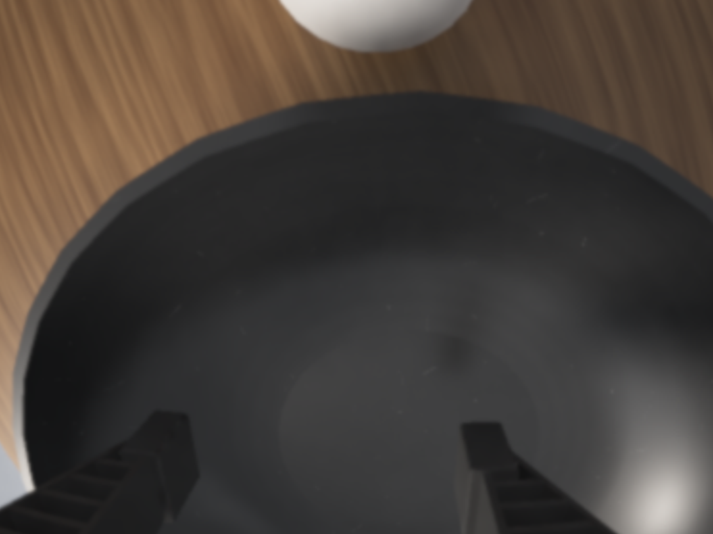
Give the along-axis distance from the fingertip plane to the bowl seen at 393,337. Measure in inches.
1.1 in along the approach axis.
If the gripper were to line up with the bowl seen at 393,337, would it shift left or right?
Looks like right.
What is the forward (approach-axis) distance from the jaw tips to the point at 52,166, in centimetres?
Roughly 2.9 cm.
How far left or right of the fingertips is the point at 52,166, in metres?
Looks like 0.083 m to the left.
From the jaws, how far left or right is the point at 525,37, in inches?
Looks like 1.9 in to the right.
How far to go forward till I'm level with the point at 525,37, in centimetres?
2.4 cm along the approach axis.
